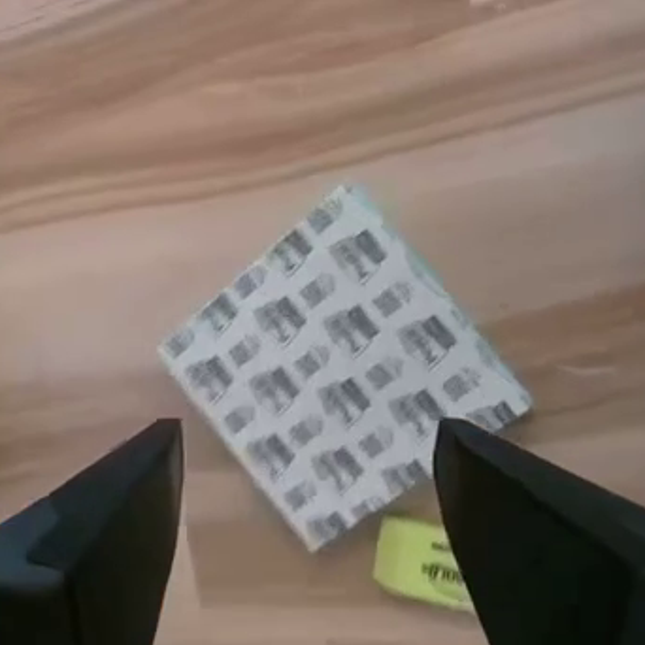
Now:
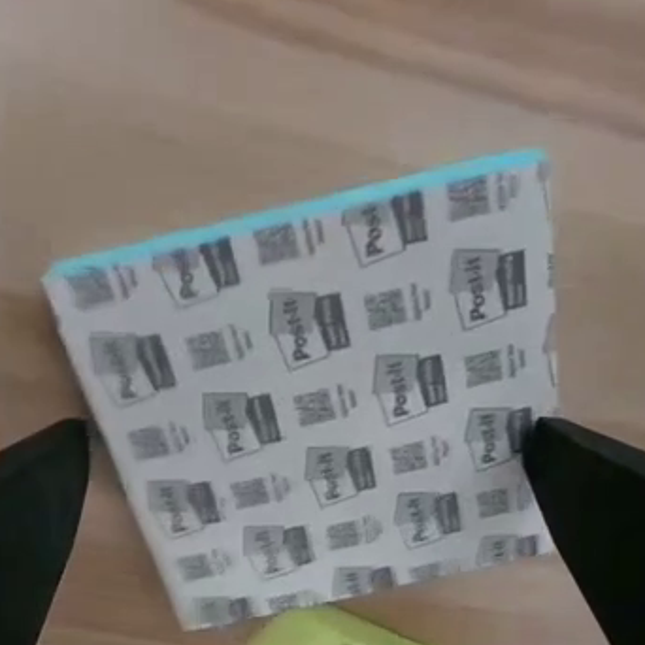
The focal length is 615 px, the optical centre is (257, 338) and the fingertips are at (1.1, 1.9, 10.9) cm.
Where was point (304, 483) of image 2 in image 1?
[327, 416]
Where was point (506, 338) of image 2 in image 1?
[388, 279]
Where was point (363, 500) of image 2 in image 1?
[369, 416]
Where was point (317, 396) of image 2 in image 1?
[306, 357]
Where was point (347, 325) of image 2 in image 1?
[299, 311]
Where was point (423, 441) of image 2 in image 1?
[381, 362]
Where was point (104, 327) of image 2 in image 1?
[189, 362]
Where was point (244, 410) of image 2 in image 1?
[272, 380]
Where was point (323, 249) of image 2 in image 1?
[266, 278]
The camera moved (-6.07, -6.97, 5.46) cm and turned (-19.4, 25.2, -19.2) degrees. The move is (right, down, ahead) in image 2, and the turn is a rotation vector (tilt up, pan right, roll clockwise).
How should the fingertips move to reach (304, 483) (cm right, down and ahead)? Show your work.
Same point in image 1: (327, 416)
Lens distortion: small
Without the rotation = (327, 416) rotated by (19.4, -25.2, 19.2) degrees = (55, 176)
Disparity in y = 176 - 483 = -307 px
Pixels from centre = 176 - 338 = -162 px
Depth = (focal length * move down - pixels from centre * move ahead) / disparity = (615 * (-6.97) - (-162) * 5.46) / (-307) = (-4286.55 - (-884.52)) / (-307) = -3402.03 / (-307) = 11.1 cm
Right of the camera = (x - centre x) * depth / focal length = (304 - 257) * 11.1 / 615 = 0.8 cm
Down from the camera = (y - centre y) * depth / focal length = (483 - 338) * 11.1 / 615 = 2.6 cm
Offset = (right, down, depth) - fingertips = (0.8, 2.6, 11.1) - (1.1, 1.9, 10.9) = (-0.3, 0.7, 0.2) cm
If I closed now, would that point be between the fingertips? yes
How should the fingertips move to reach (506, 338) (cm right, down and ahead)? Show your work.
Same point in image 1: (388, 279)
Lens distortion: small
Without the rotation = (388, 279) rotated by (19.4, -25.2, 19.2) degrees = (166, 59)
Disparity in x = 166 - 506 = -340 px
Pixels from centre = 166 - 257 = -91 px
Depth = (focal length * move right - pixels from centre * move ahead) / disparity = (615 * (-6.07) - (-91) * 5.46) / (-340) = (-3733.05 - (-496.86)) / (-340) = -3236.19 / (-340) = 9.5 cm
Right of the camera = (x - centre x) * depth / focal length = (506 - 257) * 9.5 / 615 = 3.8 cm
Down from the camera = (y - centre y) * depth / focal length = (338 - 338) * 9.5 / 615 = 0.0 cm
Offset = (right, down, depth) - fingertips = (3.8, 0.0, 9.5) - (1.1, 1.9, 10.9) = (2.7, -1.9, -1.4) cm
If I closed now, would that point be between the fingertips? no
